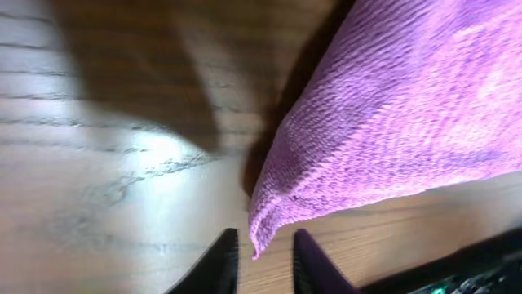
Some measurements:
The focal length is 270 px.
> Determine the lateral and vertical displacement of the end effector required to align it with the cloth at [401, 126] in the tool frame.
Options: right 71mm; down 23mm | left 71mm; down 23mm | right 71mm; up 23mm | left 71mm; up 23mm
right 71mm; up 23mm
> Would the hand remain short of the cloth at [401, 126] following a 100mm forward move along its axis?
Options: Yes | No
No
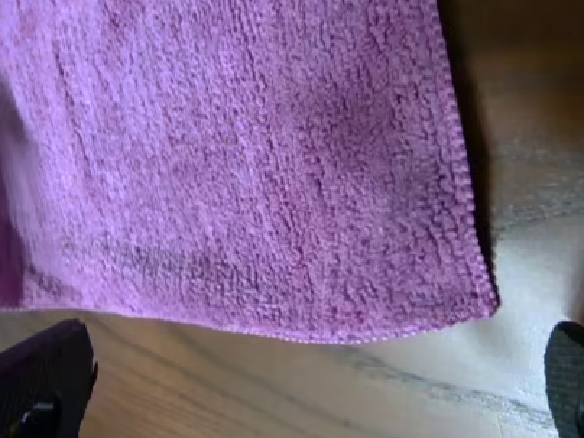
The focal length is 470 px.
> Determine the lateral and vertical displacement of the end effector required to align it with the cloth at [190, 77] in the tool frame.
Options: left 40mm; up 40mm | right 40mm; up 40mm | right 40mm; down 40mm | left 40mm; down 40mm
left 40mm; up 40mm
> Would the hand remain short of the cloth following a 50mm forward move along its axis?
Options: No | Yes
Yes
